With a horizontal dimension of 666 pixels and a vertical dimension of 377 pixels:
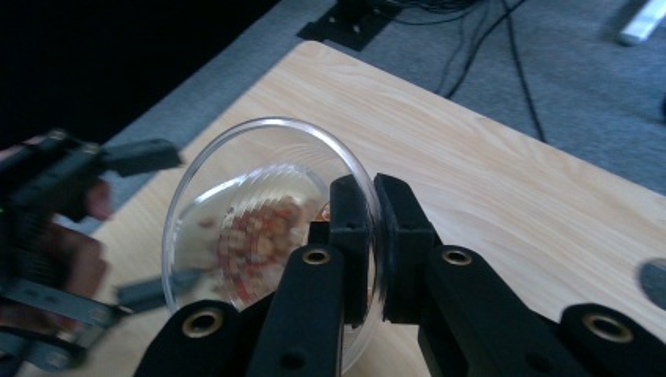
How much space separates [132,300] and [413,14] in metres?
1.55

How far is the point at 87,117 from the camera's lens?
3.516 ft

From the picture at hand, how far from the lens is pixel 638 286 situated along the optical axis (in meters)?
0.31

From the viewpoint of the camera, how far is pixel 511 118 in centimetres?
110.0

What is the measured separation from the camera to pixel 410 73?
1.27m

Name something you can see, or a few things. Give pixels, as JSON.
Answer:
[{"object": "clear cup", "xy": [267, 236]}]

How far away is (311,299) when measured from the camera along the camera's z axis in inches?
2.39

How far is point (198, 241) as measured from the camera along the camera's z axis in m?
0.15

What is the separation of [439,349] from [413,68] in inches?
52.72

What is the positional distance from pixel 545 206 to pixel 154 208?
482 millimetres

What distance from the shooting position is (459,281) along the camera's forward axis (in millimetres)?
66

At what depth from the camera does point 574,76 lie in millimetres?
1128

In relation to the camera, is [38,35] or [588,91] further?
[588,91]

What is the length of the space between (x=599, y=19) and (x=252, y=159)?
1.58 m

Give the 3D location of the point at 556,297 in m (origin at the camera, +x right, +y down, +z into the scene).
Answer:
(0.212, 0.102, 0.318)

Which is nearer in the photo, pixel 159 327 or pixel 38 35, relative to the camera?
pixel 159 327

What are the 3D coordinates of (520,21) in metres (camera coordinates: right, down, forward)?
(0.724, -0.645, 1.294)

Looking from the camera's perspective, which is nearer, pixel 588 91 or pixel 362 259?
pixel 362 259
